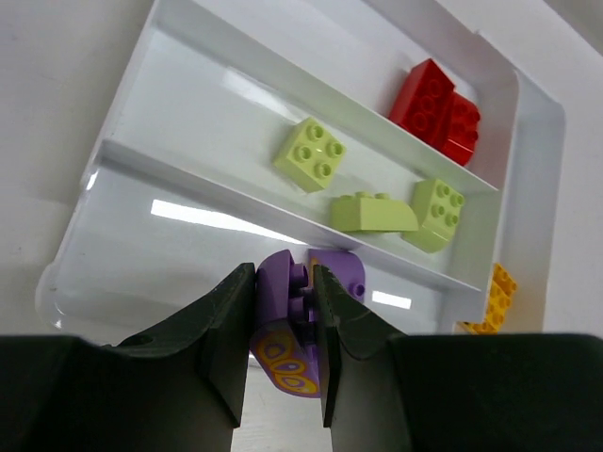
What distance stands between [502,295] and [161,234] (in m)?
0.270

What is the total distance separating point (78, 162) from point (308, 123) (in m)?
0.122

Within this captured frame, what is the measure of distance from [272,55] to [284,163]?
0.059 metres

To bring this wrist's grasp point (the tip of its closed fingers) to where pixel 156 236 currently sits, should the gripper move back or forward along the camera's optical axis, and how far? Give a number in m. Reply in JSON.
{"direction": "forward", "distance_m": 0.041}

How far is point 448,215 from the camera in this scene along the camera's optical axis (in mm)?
269

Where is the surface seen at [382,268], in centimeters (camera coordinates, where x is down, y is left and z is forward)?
(2.7, -5.6, 26.2)

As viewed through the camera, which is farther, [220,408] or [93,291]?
[93,291]

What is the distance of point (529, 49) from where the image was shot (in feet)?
1.257

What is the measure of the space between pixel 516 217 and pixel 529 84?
0.375ft

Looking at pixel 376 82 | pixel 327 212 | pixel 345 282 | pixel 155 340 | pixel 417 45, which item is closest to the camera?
pixel 155 340

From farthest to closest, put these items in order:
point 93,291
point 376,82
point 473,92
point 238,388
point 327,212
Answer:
point 473,92 > point 376,82 > point 327,212 > point 93,291 > point 238,388

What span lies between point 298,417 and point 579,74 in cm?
49.9

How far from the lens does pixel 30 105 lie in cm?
16.8

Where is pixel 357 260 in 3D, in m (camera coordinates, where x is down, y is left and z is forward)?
(0.019, -0.034, 0.235)

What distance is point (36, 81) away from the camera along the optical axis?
0.169 meters

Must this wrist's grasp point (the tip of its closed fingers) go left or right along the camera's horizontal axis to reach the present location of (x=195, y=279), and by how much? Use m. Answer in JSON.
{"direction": "left", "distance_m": 0.053}

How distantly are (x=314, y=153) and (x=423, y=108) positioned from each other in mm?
98

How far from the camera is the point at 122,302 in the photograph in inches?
7.17

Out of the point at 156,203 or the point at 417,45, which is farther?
the point at 417,45

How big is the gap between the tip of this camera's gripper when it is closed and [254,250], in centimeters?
7.1

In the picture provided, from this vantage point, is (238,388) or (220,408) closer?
(220,408)

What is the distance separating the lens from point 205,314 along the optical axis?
0.092 m

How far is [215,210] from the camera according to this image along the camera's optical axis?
0.676 feet

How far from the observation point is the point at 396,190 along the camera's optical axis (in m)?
0.272

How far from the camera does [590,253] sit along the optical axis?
17.08 inches

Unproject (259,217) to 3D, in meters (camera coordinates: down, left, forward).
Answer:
(-0.008, 0.025, 0.213)

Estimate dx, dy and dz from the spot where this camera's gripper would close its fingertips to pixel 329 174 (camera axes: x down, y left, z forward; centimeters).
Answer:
(-4.9, -2.1, 6.6)
